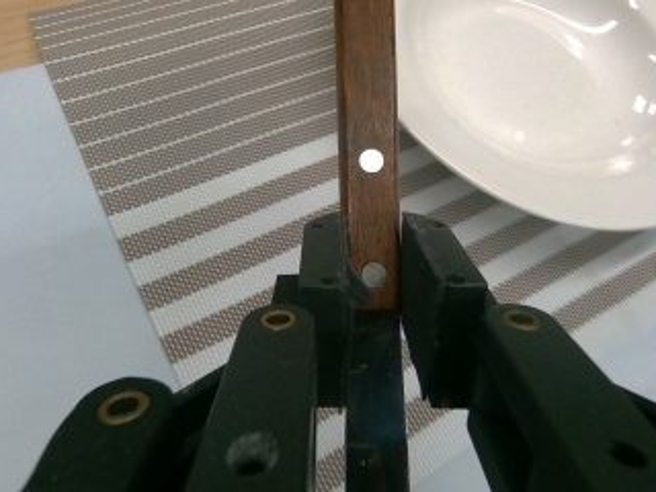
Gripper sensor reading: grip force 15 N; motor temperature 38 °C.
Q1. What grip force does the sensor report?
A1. The sensor reports a grip force of 15 N.

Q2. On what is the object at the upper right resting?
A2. A striped placemat

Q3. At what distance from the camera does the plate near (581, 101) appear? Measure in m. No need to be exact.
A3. 0.25

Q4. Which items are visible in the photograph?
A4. Gripper, brown handle, white dish, striped placemat

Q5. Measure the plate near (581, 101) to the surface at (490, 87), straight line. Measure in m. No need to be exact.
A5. 0.05

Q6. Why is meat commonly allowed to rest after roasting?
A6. Resting allows the meat to retain more of its juices when it is carved.

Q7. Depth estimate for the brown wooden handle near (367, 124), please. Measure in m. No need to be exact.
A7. 0.11

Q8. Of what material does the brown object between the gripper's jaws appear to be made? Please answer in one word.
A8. Wood

